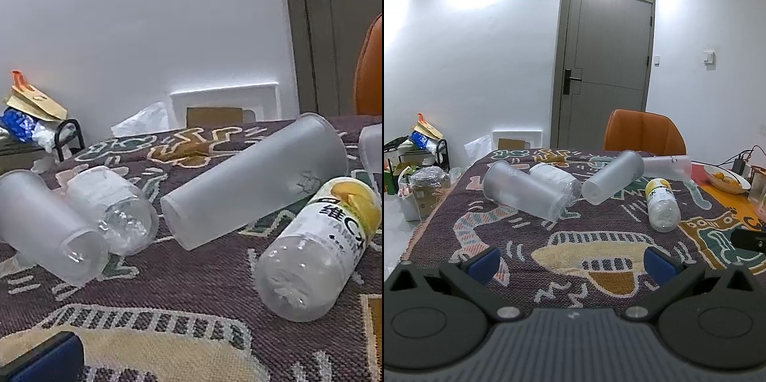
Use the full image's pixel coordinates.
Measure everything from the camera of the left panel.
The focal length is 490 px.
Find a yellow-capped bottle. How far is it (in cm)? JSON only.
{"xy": [320, 255], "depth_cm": 32.2}
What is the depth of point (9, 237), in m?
0.462
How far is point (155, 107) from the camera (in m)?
1.878
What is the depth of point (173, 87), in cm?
196.8
